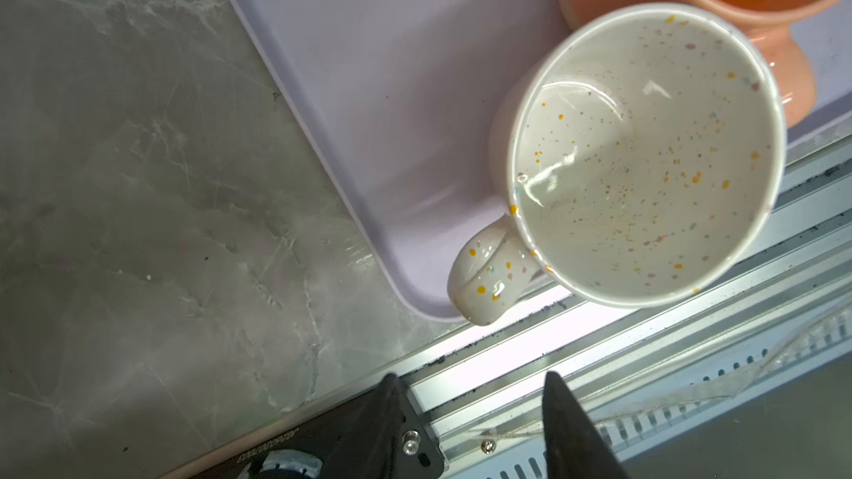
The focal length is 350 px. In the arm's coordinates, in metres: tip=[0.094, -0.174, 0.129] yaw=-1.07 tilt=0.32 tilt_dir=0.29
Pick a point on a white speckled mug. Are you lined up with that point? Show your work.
White speckled mug: pixel (636, 144)
Spot straight below the gripper: (468, 330)
Error right in the image ≈ 0.096 m
Error up in the image ≈ 0.061 m
Image right, in the arm's axes = (cos(yaw), sin(yaw)) = (cos(-1.07), sin(-1.07)) = (0.480, -0.877)
Image up, in the arm's axes = (-sin(yaw), cos(yaw)) = (0.877, 0.480)
Move = error right * image right + error up * image up = 0.096 * (0.480, -0.877) + 0.061 * (0.877, 0.480) = (0.100, -0.055) m
New position = tip + move = (0.094, -0.174) + (0.100, -0.055) = (0.194, -0.229) m
Distance to move = sqrt(0.100^2 + (-0.055)^2) = 0.114 m
Lined up (within 0.02 m)? 0.114 >= 0.02, so no
